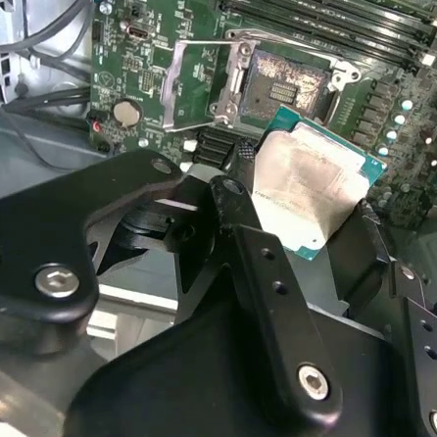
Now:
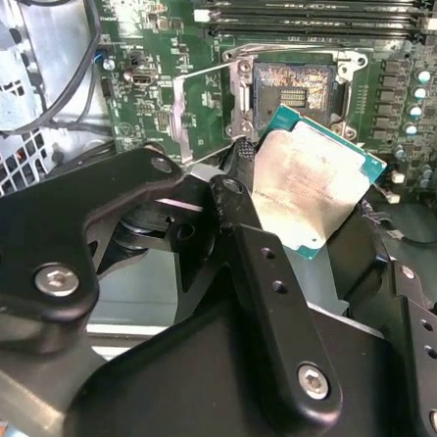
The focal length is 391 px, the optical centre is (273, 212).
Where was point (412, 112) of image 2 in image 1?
[388, 134]
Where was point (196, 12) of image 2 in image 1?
out of view
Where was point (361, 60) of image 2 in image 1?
[355, 74]
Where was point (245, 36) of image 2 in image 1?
[253, 20]
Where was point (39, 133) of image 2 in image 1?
[7, 58]
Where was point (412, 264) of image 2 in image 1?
hidden
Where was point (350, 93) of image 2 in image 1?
[337, 102]
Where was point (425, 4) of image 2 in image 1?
[425, 39]
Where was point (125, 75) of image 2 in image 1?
[121, 24]
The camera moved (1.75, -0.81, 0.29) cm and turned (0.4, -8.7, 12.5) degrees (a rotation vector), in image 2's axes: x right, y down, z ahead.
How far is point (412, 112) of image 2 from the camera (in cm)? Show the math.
Match in image 1: (388, 134)
Lens distortion: small
Without the rotation = (388, 134) rotated by (-0.4, 8.7, -12.5) degrees = (434, 102)
Parallax in x = 434 - 412 = 22 px
Pixels from centre = 434 - 273 = 161 px
Depth = (focal length * move right - pixels from centre * move ahead) / parallax = (391 * 1.75 - 161 * 0.29) / 22 = (684.25 - 46.69) / 22 = 637.56 / 22 = 29.0 cm
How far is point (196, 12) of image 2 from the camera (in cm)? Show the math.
Match in image 1: out of view, so can't triangulate
Estimated depth ≈ 24.3 cm
